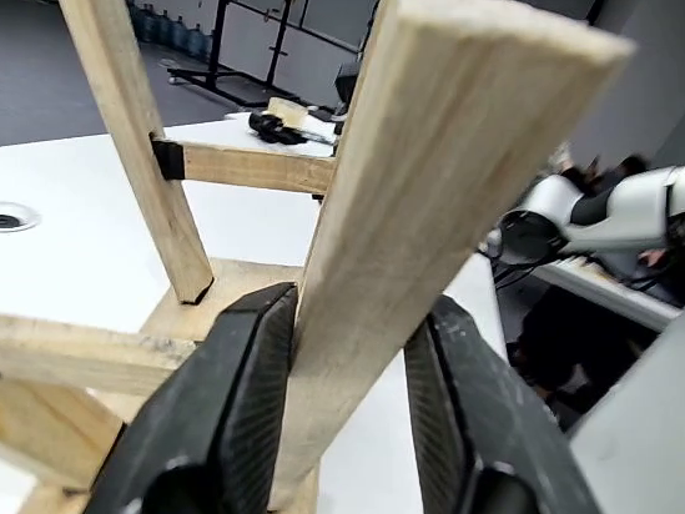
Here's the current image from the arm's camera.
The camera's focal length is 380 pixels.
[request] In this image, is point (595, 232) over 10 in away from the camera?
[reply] Yes
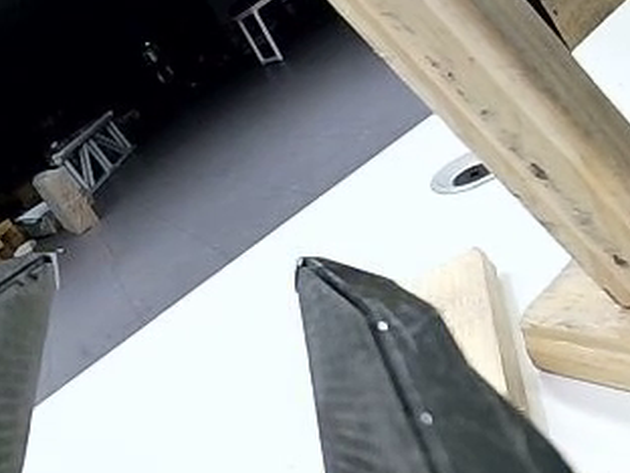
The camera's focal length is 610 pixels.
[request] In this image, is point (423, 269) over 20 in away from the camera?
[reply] No
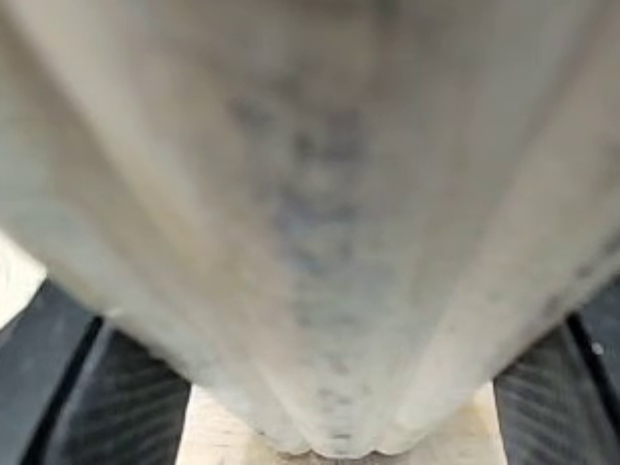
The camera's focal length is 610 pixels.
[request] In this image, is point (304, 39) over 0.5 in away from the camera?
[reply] Yes
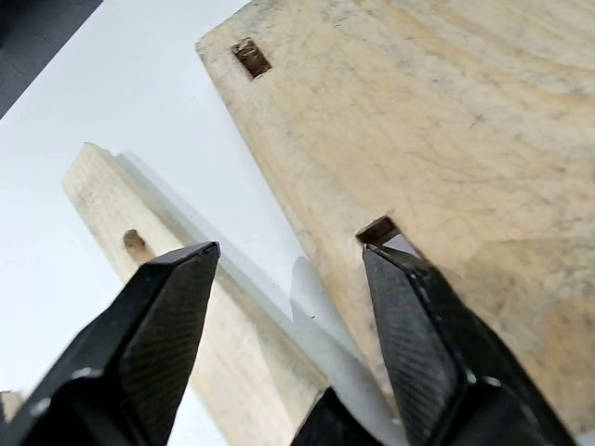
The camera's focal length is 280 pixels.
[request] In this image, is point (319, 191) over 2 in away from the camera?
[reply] Yes
